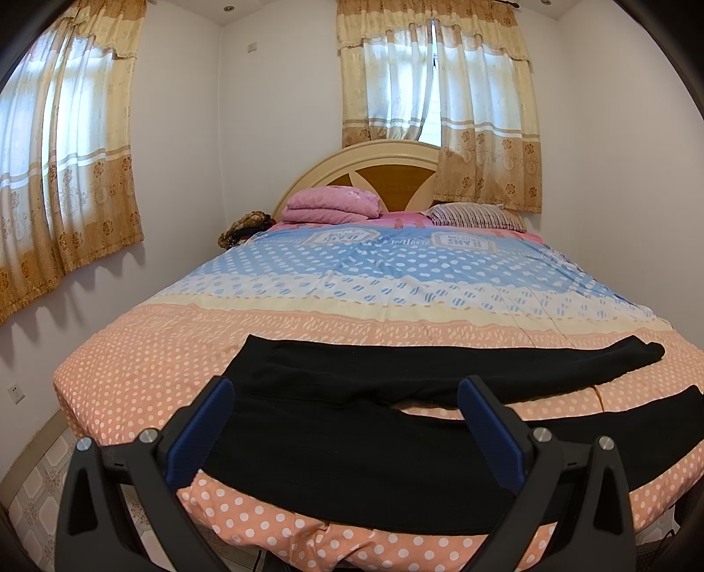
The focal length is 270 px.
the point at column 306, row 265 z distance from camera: 87 centimeters
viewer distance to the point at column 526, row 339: 43 centimeters
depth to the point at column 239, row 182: 204 centimeters
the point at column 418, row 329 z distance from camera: 50 centimeters
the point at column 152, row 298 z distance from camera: 71 centimeters
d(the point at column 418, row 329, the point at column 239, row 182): 215 centimeters
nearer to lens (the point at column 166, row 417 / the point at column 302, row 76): the point at column 166, row 417
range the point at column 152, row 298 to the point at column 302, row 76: 198 centimeters
